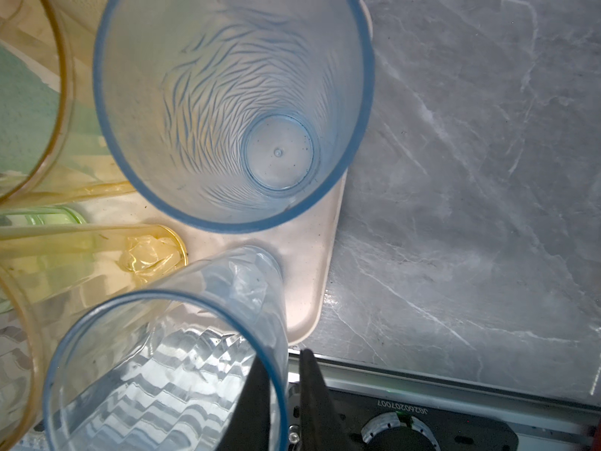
the spot at pixel [170, 239] camera depth	218 mm
distance from camera to the spot at pixel [353, 297]	225 mm
lens-to-spot at pixel [525, 133] distance	208 mm
real distance the spot at pixel [412, 341] to the spot at pixel [397, 302]	35 mm
